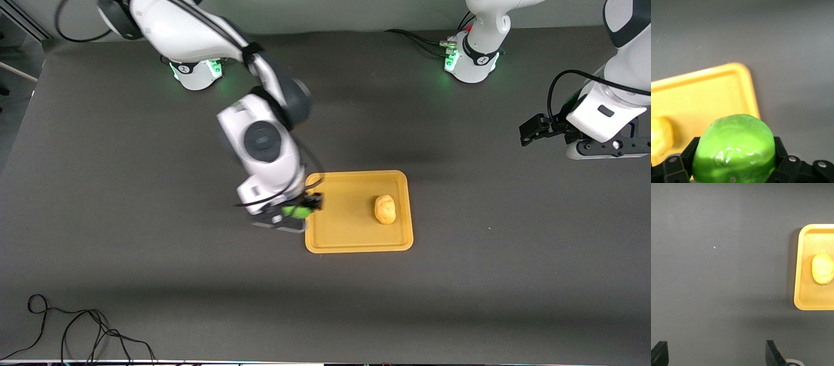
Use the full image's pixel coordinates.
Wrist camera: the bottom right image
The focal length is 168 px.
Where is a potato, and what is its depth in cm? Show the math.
Position in the image: (823, 268)
Edge pixels: (823, 253), (823, 284)
Span in pixels = 284 - 253 = 31 px
Real span ~ 9.2 cm
Depth = focal length * real span / span in pixels = 168 * 9.2 / 31 = 49.9 cm
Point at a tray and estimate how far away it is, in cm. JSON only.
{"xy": [798, 269], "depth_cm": 51.4}
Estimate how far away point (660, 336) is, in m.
0.60
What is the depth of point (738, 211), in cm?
50.6
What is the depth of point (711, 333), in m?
0.59
